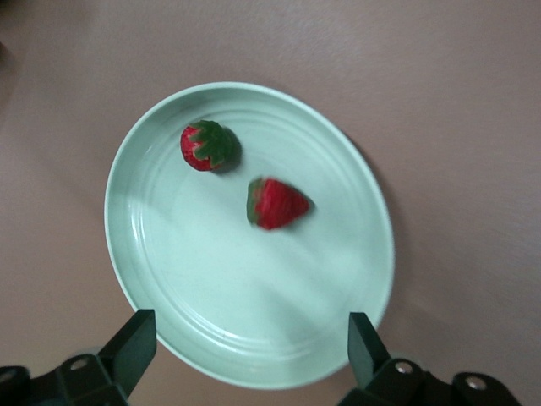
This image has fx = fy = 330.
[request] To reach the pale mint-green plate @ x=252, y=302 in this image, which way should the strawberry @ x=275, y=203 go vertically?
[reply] Down
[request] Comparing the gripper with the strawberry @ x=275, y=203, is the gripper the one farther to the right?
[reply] Nope
